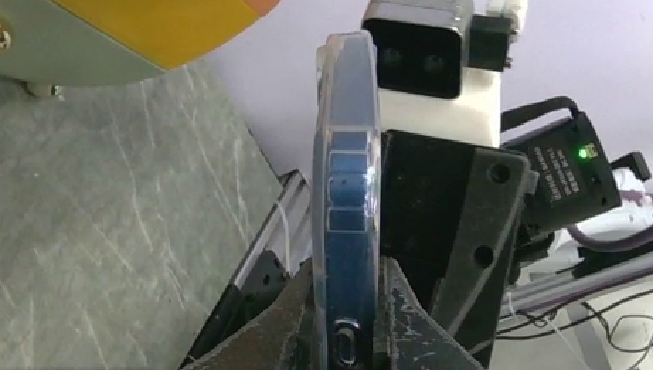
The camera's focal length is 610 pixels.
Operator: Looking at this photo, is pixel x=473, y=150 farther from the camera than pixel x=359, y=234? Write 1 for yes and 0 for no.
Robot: 1
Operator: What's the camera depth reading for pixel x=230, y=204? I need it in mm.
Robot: About 642 millimeters.
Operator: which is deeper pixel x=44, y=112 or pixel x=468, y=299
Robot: Pixel x=44, y=112.
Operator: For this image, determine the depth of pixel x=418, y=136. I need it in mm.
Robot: About 247 millimeters.
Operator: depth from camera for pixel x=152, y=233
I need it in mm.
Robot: About 514 millimeters.
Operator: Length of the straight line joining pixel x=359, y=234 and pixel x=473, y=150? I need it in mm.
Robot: About 155 millimeters.
